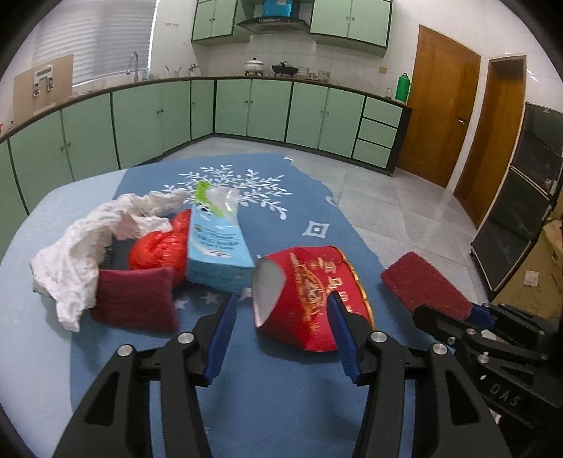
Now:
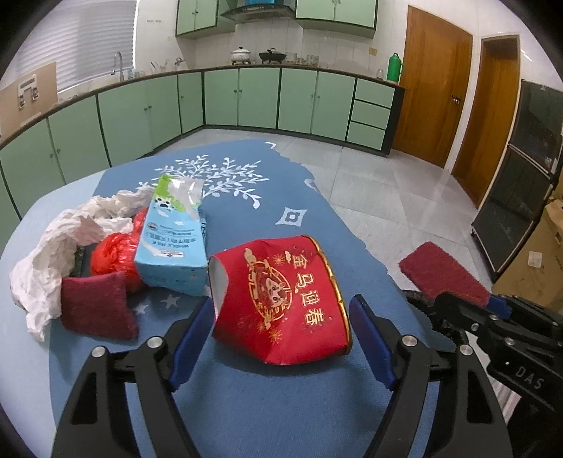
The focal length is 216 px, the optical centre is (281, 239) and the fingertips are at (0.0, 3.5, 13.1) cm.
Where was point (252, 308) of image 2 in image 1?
[299, 303]
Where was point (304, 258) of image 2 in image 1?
[334, 264]
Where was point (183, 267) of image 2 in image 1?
[233, 266]
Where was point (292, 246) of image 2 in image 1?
[323, 254]
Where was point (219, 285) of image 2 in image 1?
[264, 284]
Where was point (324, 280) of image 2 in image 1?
[350, 283]
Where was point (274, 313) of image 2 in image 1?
[312, 308]
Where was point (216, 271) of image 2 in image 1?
[261, 271]
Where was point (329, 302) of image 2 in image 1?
[356, 301]
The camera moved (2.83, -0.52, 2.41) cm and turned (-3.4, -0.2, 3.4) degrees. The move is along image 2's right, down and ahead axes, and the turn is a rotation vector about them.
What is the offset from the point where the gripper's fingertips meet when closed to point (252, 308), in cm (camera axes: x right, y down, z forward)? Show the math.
Same point in image 1: (299, 303)
Lens distortion: small
With the camera's turn undone = (299, 303) rotated by (3.4, 0.2, -3.4) degrees = (303, 288)
Parallax in x = 303 - 252 = 51 px
Pixels from centre = 303 - 281 = 22 px
Depth = (focal length * move right - pixels from centre * move ahead) / parallax = (216 * 2.83 - 22 * 2.41) / 51 = (611.28 - 53.02) / 51 = 558.26 / 51 = 10.9 cm
Right of the camera = (x - centre x) * depth / focal length = (252 - 281) * 10.9 / 216 = -1.5 cm
Down from the camera = (y - centre y) * depth / focal length = (308 - 239) * 10.9 / 216 = 3.5 cm
From the fingertips = (right, down, depth) - fingertips = (-1.5, 3.5, 10.9) - (0.0, 3.5, 13.1) = (-1.5, 0.0, -2.2) cm
Would closing now pinch that exact spot? yes
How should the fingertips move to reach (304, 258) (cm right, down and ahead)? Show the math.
Same point in image 1: (334, 264)
Lens distortion: small
With the camera's turn undone = (334, 264) rotated by (3.4, 0.2, -3.4) degrees = (336, 248)
Parallax in x = 336 - 304 = 32 px
Pixels from centre = 336 - 281 = 55 px
Depth = (focal length * move right - pixels from centre * move ahead) / parallax = (216 * 2.83 - 55 * 2.41) / 32 = (611.28 - 132.55) / 32 = 478.73 / 32 = 15.0 cm
Right of the camera = (x - centre x) * depth / focal length = (304 - 281) * 15.0 / 216 = 1.6 cm
Down from the camera = (y - centre y) * depth / focal length = (258 - 239) * 15.0 / 216 = 1.3 cm
From the fingertips = (right, down, depth) - fingertips = (1.6, 1.3, 15.0) - (0.0, 3.5, 13.1) = (1.6, -2.2, 1.9) cm
Would closing now pinch that exact spot? no
